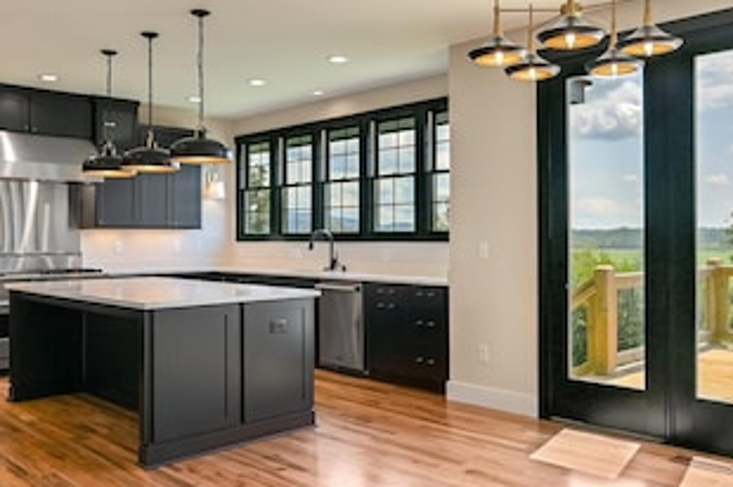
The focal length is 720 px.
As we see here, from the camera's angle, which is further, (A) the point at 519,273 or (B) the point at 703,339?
(A) the point at 519,273

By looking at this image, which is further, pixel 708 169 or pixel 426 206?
pixel 426 206

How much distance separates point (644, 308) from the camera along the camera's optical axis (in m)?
4.37

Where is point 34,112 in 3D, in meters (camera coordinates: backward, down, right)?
(-7.23, -1.29, -3.23)

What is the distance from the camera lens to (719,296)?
407cm

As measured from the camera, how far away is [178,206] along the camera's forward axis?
828cm

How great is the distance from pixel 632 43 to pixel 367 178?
4.68 metres

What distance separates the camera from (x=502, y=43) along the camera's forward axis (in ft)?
9.02

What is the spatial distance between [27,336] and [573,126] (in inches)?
170

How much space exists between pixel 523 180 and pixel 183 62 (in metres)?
3.07

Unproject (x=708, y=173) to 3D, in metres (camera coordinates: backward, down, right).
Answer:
(-4.10, -0.41, 2.01)

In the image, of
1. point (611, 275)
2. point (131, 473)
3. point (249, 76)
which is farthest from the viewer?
point (249, 76)

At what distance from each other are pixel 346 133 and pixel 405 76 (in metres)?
1.13

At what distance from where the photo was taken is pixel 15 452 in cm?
430

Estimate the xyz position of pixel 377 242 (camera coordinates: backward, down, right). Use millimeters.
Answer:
(-7124, -18, 122)

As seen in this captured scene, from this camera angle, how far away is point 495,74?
16.9 ft

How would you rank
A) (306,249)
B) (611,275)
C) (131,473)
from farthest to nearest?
(306,249), (611,275), (131,473)

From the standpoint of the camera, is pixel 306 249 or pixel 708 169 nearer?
pixel 708 169

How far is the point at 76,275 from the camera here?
7.40m

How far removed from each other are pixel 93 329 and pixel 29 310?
484 mm

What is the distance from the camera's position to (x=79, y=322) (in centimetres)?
588

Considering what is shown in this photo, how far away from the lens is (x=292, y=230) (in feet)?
27.3

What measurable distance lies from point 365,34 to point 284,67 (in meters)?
1.20
